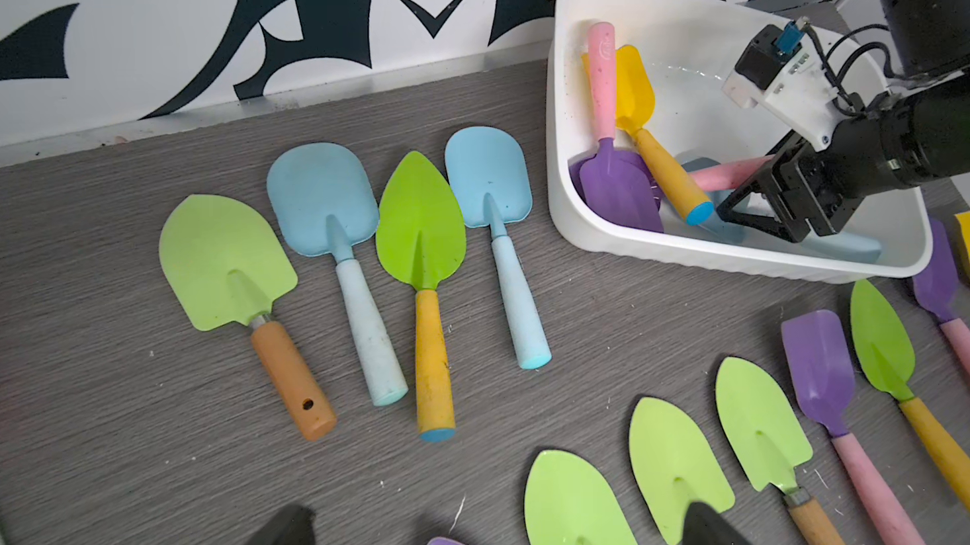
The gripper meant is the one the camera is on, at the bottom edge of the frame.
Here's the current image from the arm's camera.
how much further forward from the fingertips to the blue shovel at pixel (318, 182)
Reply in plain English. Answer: The approach-axis offset between the TCP and the blue shovel at pixel (318, 182) is 277 millimetres.
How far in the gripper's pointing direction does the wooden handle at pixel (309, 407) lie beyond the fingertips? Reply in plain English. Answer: Only counting the approach direction, the wooden handle at pixel (309, 407) is forward of the fingertip plane by 157 millimetres.
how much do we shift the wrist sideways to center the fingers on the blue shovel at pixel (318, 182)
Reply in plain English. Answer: With respect to the gripper tips, the lateral displacement of the blue shovel at pixel (318, 182) is 131 millimetres left.
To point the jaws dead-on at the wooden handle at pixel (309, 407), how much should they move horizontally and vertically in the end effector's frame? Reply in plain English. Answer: In gripper coordinates, pointing the fingers straight at the wooden handle at pixel (309, 407) calls for a shift of 114 millimetres left and 108 millimetres down.
